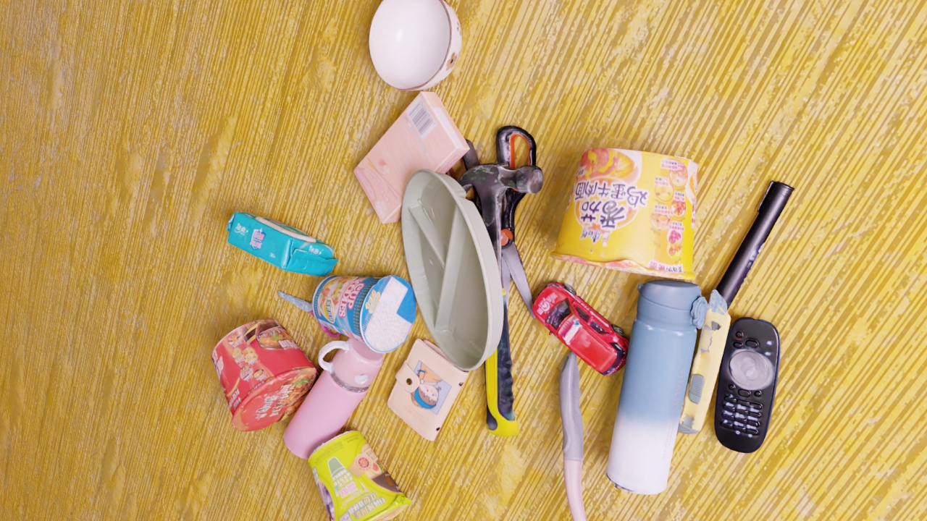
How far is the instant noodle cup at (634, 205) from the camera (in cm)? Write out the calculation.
Opposite edges: (560, 226), (695, 226)
Physical size across the view ~ 12.9 cm
Size in pixels = 695 - 560 = 135 px
Focal length ~ 660 px
Depth = focal length * physical size / size in pixels = 660 * 12.9 / 135 = 63.1 cm
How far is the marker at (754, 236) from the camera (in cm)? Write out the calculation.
Opposite edges: (783, 183), (722, 298)
Physical size across the view ~ 12.4 cm
Size in pixels = sqrt((783 - 722)**2 + (298 - 183)**2) = 130 px
Depth = focal length * physical size / size in pixels = 660 * 12.4 / 130 = 63.0 cm
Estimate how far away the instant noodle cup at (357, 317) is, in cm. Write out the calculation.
Opposite edges: (310, 311), (416, 311)
Physical size across the view ~ 13.7 cm
Size in pixels = 416 - 310 = 106 px
Depth = focal length * physical size / size in pixels = 660 * 13.7 / 106 = 85.3 cm
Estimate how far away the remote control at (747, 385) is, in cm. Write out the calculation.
Opposite edges: (757, 319), (737, 451)
Physical size across the view ~ 13.1 cm
Size in pixels = sqrt((757 - 737)**2 + (451 - 319)**2) = 134 px
Depth = focal length * physical size / size in pixels = 660 * 13.1 / 134 = 64.5 cm
